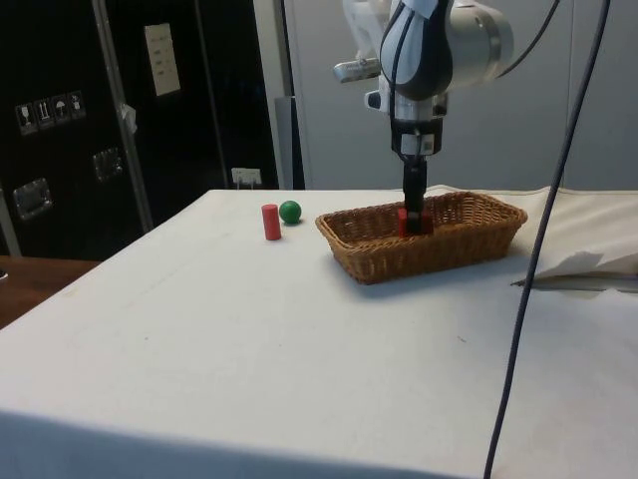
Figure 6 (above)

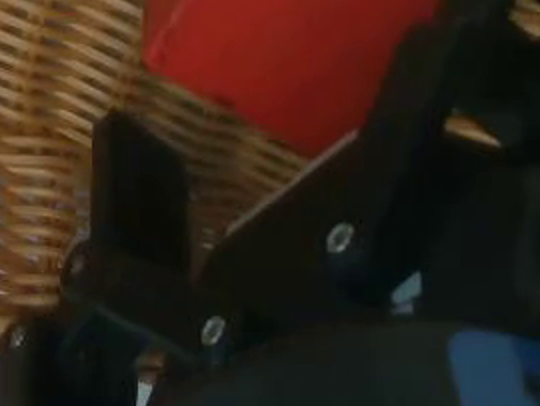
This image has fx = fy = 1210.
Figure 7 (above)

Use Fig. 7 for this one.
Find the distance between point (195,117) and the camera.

314 mm

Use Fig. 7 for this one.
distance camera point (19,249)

297 mm

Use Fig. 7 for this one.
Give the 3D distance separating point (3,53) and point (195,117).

52 mm

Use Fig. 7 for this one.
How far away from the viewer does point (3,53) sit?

299 mm

